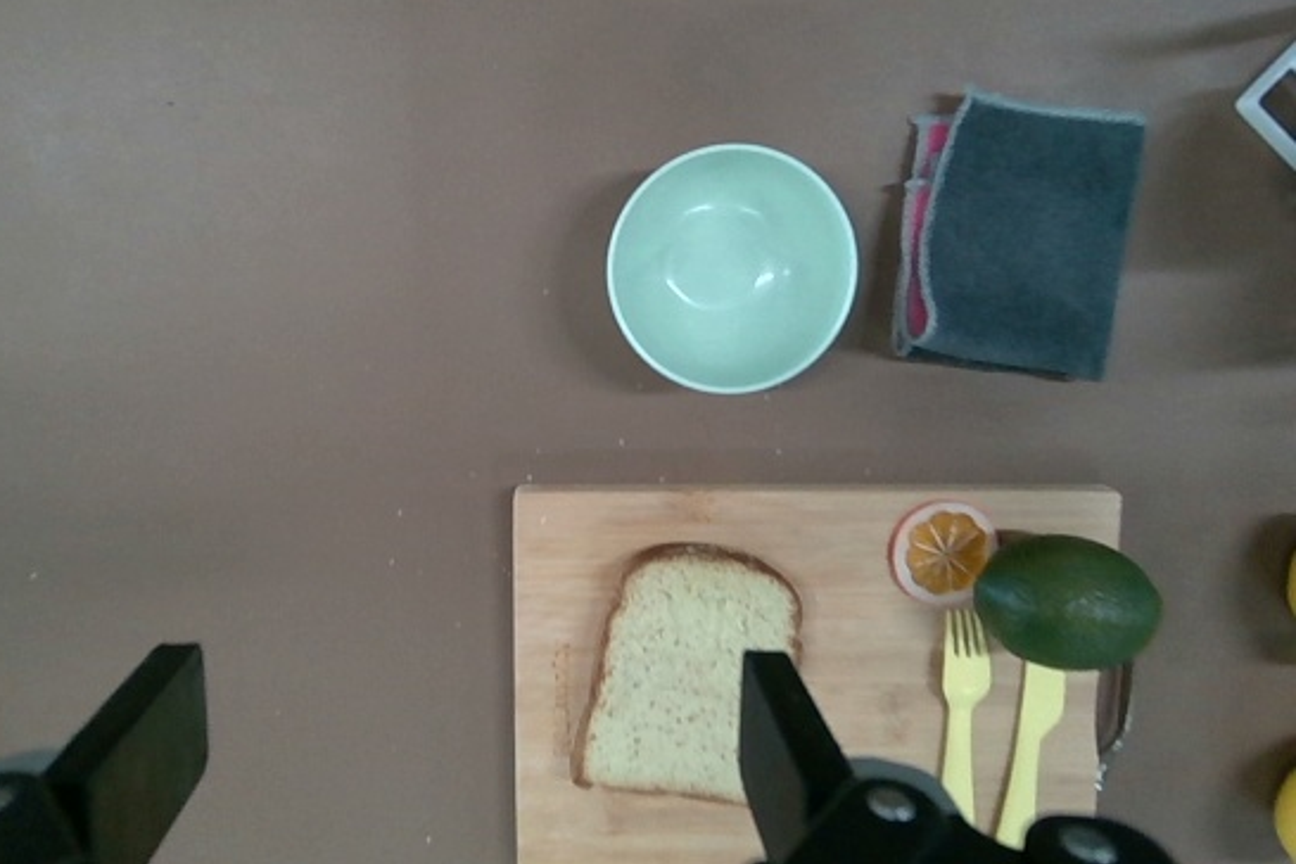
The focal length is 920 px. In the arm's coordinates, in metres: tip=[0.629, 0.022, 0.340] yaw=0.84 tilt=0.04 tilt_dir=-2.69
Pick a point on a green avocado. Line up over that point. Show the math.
Green avocado: at (1066, 599)
Going straight down, the gripper lands at: (537, 383)
Offset right in the picture ≈ 0.257 m
Offset up in the picture ≈ -0.096 m
Picture right, in the arm's axes = (cos(yaw), sin(yaw)) = (cos(0.84), sin(0.84)) = (0.667, 0.745)
Picture up, in the arm's axes = (-sin(yaw), cos(yaw)) = (-0.745, 0.667)
Move = offset right × picture right + offset up × picture up = 0.257 × (0.667, 0.745) + (-0.096) × (-0.745, 0.667) = (0.243, 0.127) m
New position = tip + move = (0.629, 0.022) + (0.243, 0.127) = (0.872, 0.149) m
Distance to move = √(0.243² + 0.127²) = 0.274 m
Lined up to begin with (within 0.02 m)? 0.274 ≥ 0.02, so no
